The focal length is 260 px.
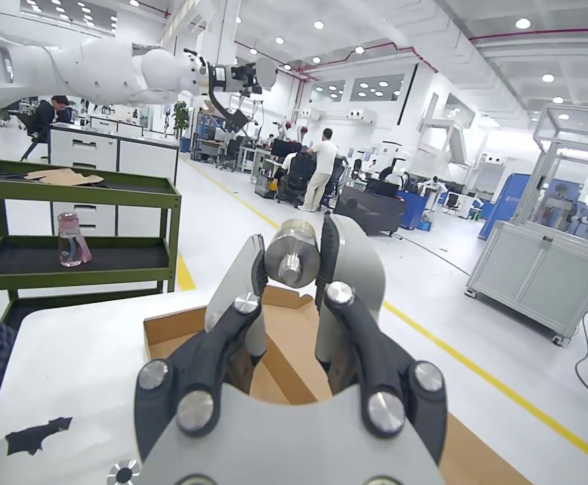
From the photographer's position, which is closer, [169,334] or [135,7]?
[169,334]

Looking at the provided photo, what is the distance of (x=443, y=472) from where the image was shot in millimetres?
374

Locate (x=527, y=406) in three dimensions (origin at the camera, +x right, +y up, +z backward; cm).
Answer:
(123.6, -87.4, -121.5)

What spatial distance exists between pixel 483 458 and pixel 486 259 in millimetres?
2235

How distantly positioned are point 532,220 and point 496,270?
0.547m

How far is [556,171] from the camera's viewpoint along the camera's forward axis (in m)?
2.097

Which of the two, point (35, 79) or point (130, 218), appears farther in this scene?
point (130, 218)

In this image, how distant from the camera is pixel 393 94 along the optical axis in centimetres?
537.1

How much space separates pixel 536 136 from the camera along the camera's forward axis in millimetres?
2013

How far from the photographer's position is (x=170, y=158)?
1764 millimetres

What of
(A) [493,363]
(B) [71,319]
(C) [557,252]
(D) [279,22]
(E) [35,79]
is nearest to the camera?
(E) [35,79]

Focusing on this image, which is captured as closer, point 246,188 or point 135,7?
point 246,188

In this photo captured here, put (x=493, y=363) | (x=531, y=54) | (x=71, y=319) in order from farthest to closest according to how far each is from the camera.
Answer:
1. (x=531, y=54)
2. (x=493, y=363)
3. (x=71, y=319)

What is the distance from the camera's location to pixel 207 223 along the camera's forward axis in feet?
8.989

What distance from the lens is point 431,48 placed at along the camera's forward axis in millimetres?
3521

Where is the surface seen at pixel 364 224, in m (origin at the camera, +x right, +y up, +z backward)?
(0.946, 0.243, -3.460)

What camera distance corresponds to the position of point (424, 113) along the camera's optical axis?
16.342 ft

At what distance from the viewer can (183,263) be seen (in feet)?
6.322

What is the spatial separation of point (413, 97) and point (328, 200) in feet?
9.951

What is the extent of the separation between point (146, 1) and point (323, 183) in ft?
18.937

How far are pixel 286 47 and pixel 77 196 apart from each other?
21.596 ft

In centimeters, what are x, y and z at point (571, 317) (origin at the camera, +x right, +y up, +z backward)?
(208.1, -57.0, -169.5)

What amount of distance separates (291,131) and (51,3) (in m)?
5.892
